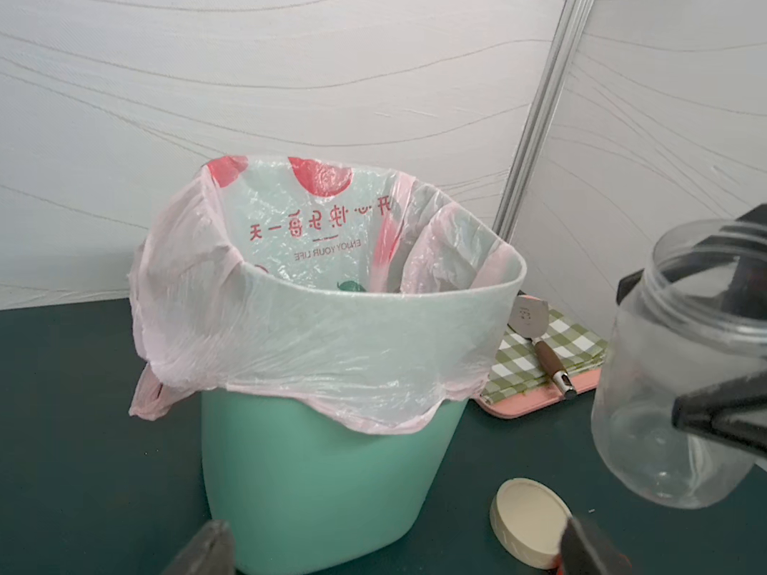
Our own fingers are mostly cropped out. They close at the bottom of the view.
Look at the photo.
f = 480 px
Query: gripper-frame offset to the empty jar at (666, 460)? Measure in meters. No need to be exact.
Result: 0.11 to the right, 0.07 down, 0.09 forward
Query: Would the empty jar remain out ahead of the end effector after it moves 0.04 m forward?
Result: yes
